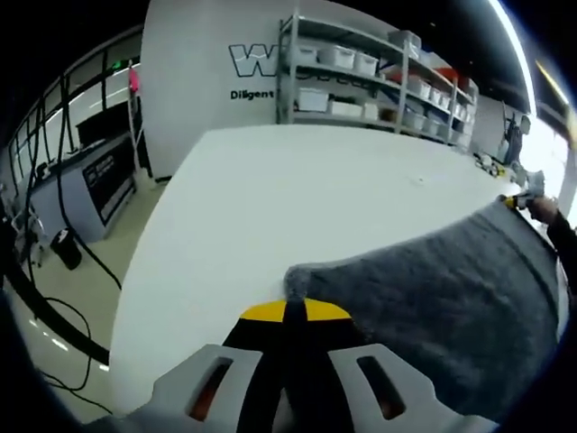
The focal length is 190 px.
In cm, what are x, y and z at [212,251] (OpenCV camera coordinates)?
(-7.1, 3.2, 15.8)

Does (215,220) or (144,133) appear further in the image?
(144,133)

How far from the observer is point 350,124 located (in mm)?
2462

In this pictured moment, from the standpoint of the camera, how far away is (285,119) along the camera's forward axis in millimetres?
2065

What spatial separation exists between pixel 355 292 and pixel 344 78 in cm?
284.9

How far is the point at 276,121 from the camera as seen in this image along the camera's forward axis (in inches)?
87.68

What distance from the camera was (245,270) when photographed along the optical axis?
0.472 ft

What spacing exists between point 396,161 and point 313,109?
1858mm

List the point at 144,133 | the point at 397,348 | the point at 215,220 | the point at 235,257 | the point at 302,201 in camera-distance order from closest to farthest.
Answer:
1. the point at 397,348
2. the point at 235,257
3. the point at 215,220
4. the point at 302,201
5. the point at 144,133

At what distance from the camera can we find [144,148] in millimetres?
1684

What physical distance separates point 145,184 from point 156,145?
19.44 inches

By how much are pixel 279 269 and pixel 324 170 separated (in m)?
0.225

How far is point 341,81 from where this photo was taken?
2104mm

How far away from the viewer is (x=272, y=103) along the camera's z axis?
2.078 metres

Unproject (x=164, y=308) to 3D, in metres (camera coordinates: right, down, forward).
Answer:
(-0.093, 0.068, 0.105)

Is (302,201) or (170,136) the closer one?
(302,201)

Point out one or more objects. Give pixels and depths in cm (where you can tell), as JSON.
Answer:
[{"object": "big white table", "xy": [297, 189], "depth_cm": 25.7}, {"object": "dark grey towel", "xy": [441, 298]}]

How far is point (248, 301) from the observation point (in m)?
0.121
